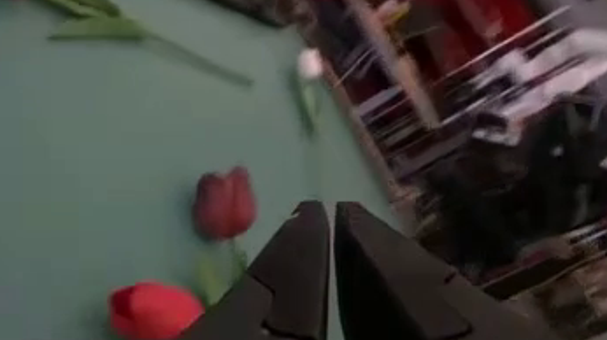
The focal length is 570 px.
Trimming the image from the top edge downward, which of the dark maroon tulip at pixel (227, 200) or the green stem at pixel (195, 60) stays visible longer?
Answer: The dark maroon tulip
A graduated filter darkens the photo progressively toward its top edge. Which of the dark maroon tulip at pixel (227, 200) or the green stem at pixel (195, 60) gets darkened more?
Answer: The green stem
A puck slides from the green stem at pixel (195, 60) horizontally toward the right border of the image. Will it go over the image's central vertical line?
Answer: Yes
